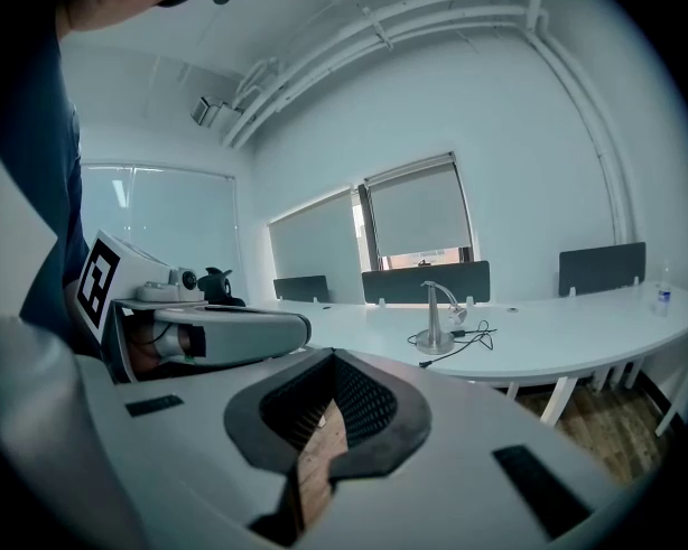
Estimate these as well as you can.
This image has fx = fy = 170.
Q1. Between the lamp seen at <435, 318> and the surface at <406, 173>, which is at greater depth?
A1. The surface at <406, 173>

